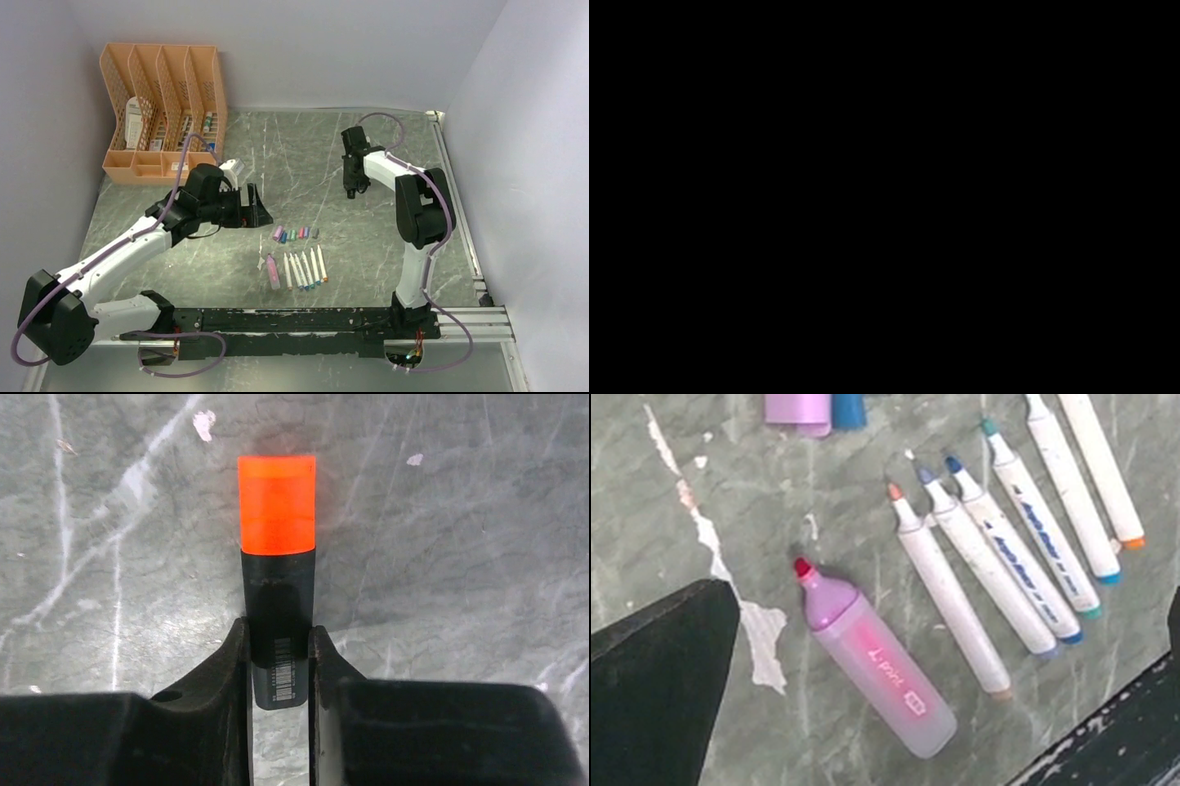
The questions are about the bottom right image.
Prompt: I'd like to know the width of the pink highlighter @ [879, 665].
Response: Around 0.9 inches.

